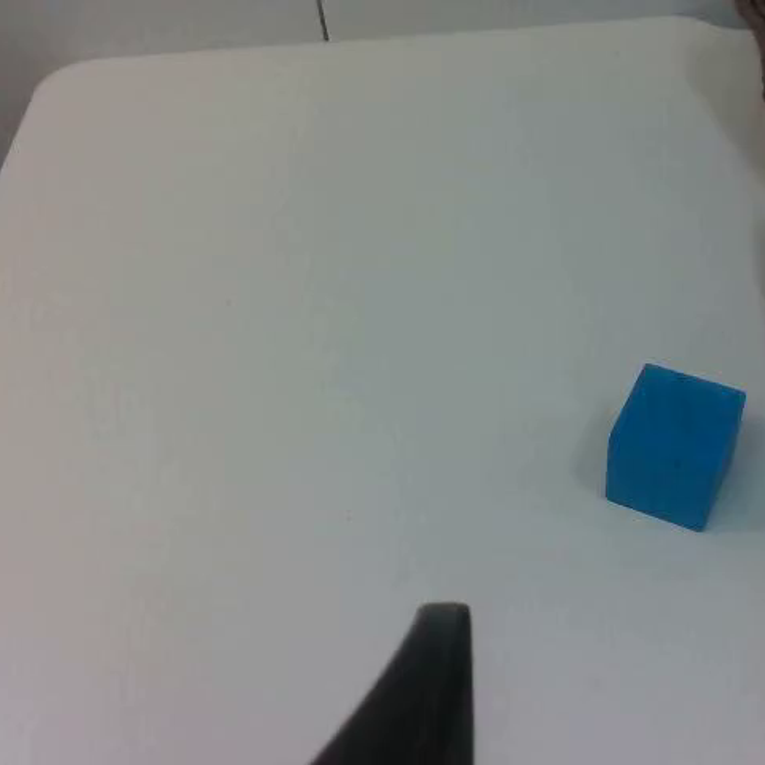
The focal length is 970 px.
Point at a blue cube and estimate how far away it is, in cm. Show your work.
Position in the image: (678, 423)
Endpoints: (648, 514), (693, 378)
Apparent size = √((693 - 648)² + (514 - 378)²) = 143 px
True size ≈ 6.7 cm
Distance = focal length × true size / apparent size = 970 × 6.7 / 143 = 45.4 cm
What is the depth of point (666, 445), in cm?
42.9
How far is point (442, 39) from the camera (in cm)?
74.2
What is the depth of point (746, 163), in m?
0.630
